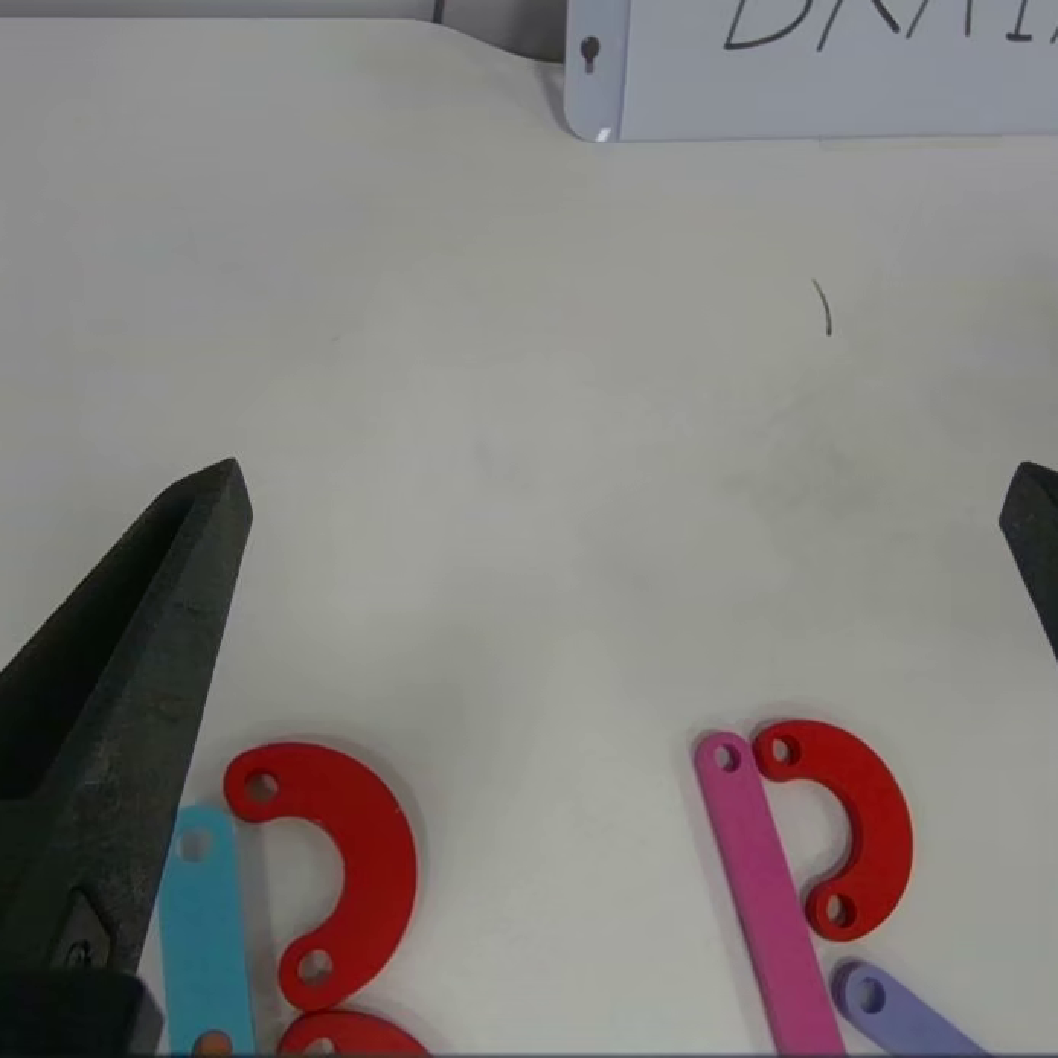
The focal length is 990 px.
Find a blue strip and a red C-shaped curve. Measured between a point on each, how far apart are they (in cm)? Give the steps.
Blue strip: pixel (198, 904), depth ≈ 25.3 cm
Red C-shaped curve: pixel (293, 778), depth ≈ 27.5 cm
Gap across the image ≈ 3.3 cm
Depth gap = 27.5 - 25.3 = 2.2 cm
Straight-line distance = √(gap across the image² + depth gap²) = √(3.3² + 2.2²) = 4.0 cm
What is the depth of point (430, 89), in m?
0.40
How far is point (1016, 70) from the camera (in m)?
0.45
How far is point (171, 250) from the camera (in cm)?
34.2
